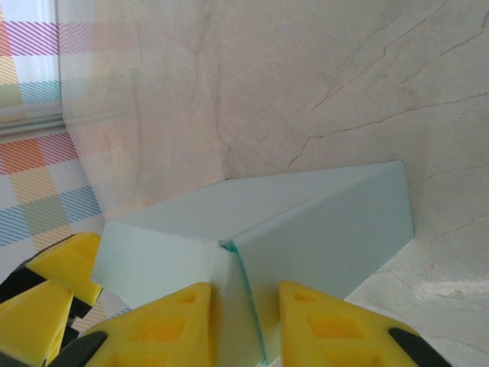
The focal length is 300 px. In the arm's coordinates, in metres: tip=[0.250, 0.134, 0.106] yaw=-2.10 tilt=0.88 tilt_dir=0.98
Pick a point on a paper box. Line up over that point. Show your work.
Paper box: pixel (319, 229)
Where the gripper would land: (245, 297)
Gap right in the image: about 0.000 m
Gap up in the image: about 0.010 m
Image right, in the arm's axes = (cos(yaw), sin(yaw)) = (cos(-2.10), sin(-2.10)) = (-0.505, -0.863)
Image up, in the arm's axes = (-sin(yaw), cos(yaw)) = (0.863, -0.505)
Move = gap right * image right + gap up * image up = 0.000 * (-0.505, -0.863) + 0.010 * (0.863, -0.505) = (0.009, -0.005) m
Target = tip + move = (0.250, 0.134) + (0.009, -0.005) = (0.259, 0.129) m
Length of the move = sqrt(0.009^2 + (-0.005)^2) = 0.010 m
Lined up before moving (within 0.02 m)? 0.010 < 0.02, so yes
